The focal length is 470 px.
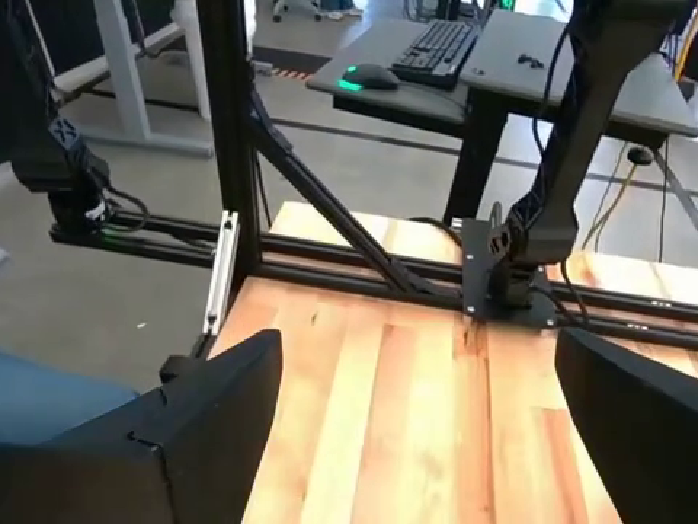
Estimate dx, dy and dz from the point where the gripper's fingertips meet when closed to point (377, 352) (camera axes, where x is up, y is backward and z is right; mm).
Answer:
(-93, -473, 18)

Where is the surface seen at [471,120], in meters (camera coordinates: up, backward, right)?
(0.294, -0.961, 0.256)

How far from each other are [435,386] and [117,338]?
1.354m

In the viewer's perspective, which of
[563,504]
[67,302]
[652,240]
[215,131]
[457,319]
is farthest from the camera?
[652,240]

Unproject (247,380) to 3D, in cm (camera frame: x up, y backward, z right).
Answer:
(-2.1, -8.5, -1.8)

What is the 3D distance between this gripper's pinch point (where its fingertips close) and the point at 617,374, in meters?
0.041

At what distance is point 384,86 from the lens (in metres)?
1.018

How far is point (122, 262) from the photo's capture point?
73.11 inches

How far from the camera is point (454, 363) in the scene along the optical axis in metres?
0.575

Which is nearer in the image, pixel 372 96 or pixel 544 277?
pixel 544 277

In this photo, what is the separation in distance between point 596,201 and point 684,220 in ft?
1.517

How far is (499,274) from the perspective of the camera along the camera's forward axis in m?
0.616

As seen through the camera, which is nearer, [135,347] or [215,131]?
[215,131]

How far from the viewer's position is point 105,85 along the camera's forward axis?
300.7cm

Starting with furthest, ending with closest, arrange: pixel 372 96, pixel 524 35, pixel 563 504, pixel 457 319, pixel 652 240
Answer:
pixel 652 240 → pixel 524 35 → pixel 372 96 → pixel 457 319 → pixel 563 504

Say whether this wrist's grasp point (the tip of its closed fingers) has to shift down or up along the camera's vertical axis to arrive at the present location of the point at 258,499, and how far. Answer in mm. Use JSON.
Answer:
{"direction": "down", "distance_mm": 206}

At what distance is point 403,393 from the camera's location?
0.540 metres

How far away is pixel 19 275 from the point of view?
1779mm

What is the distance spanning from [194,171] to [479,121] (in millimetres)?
1736

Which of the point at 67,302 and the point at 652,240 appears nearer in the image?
the point at 67,302

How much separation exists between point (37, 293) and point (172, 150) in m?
1.035

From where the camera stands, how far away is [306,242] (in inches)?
27.34

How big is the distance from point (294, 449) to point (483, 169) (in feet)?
2.518

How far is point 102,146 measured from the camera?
2466 mm

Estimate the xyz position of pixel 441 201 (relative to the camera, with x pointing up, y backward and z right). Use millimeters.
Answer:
(298, -2304, 461)

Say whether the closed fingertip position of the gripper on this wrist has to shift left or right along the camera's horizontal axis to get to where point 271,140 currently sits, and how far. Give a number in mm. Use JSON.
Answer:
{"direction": "left", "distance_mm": 102}

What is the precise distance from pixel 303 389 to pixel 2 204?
213.5cm
